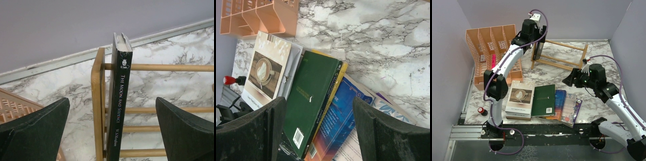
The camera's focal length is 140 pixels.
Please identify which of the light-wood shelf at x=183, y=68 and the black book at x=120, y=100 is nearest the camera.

the black book

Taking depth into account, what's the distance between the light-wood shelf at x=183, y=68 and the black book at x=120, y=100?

216 mm

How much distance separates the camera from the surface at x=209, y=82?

430 mm

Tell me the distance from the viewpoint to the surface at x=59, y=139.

128 mm

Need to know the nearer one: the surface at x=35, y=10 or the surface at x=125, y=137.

the surface at x=35, y=10

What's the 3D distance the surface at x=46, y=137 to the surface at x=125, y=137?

313 mm

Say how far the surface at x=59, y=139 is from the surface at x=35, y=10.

281 mm

